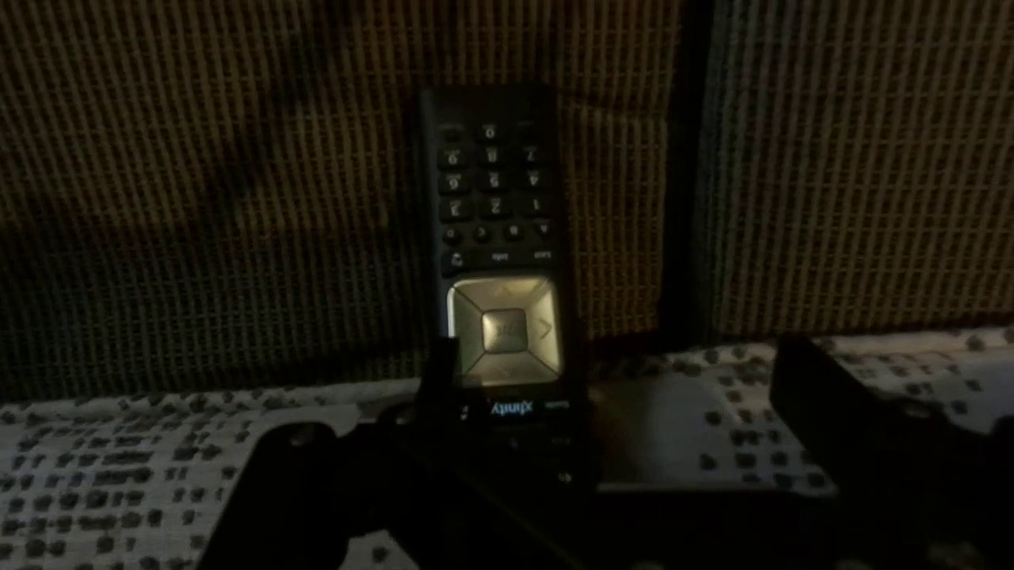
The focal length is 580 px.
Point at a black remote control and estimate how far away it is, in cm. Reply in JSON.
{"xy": [487, 149], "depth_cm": 19.1}
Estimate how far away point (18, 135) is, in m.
0.21
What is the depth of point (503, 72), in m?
0.21
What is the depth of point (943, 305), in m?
0.20
